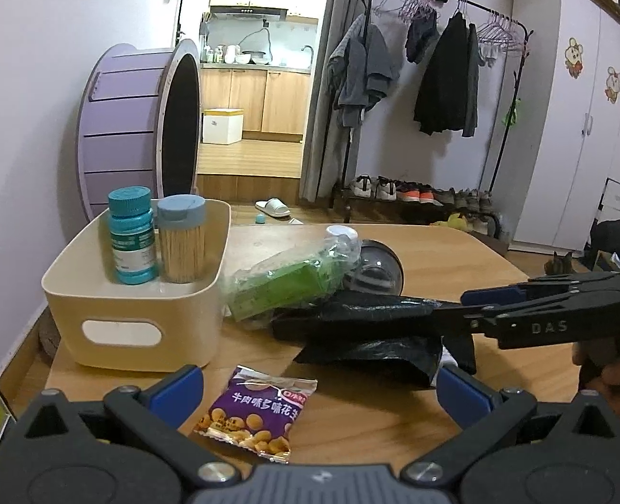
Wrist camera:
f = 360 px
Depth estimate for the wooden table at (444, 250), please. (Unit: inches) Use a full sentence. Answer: The wooden table at (444, 250) lies at roughly 19.8 inches from the camera.
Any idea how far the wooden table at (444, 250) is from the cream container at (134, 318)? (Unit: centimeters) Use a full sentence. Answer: As the crow flies, the wooden table at (444, 250) to the cream container at (134, 318) is 43.3 centimeters.
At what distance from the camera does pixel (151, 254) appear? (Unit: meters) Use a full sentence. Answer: From the viewpoint of this photo, pixel (151, 254) is 0.333 meters away.
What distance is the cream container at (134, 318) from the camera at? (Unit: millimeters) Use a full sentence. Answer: The camera is separated from the cream container at (134, 318) by 202 millimeters.
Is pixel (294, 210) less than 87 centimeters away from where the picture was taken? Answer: Nope
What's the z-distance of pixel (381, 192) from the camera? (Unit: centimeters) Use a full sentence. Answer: The distance between the lens and pixel (381, 192) is 194.8 centimeters.
